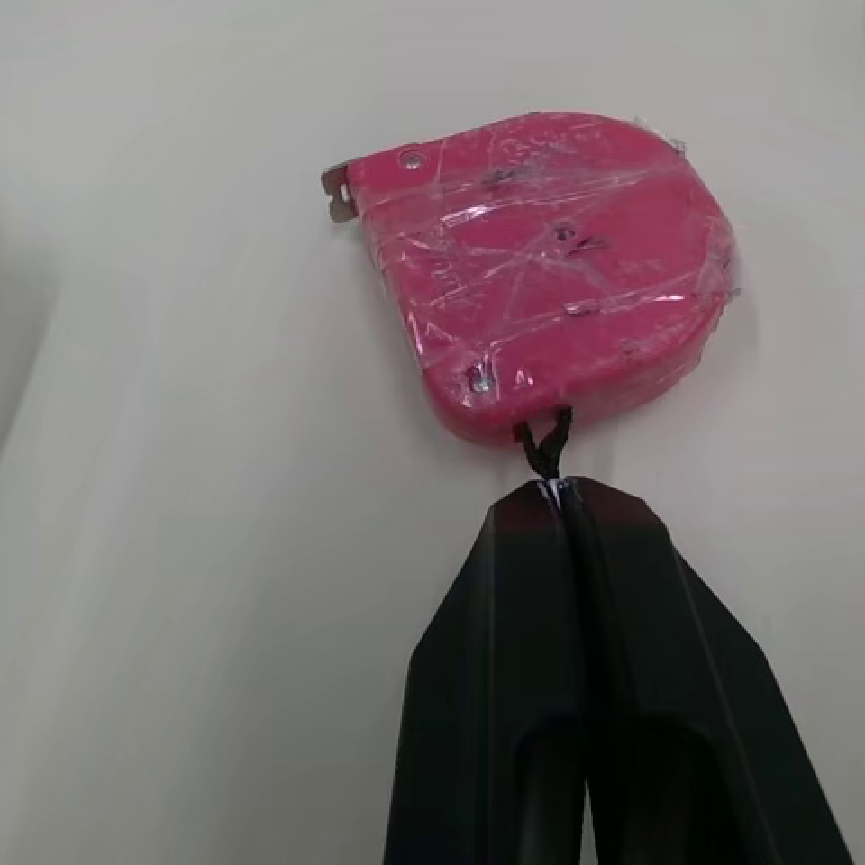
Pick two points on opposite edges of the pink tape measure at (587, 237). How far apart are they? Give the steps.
Real size ≈ 5.5 cm
Opposite edges: (406, 327), (702, 181)
Size in pixels = √((702 - 406)² + (327 - 181)²) = 330 px
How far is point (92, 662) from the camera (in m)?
0.110
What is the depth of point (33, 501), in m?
0.120
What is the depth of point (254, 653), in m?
0.109
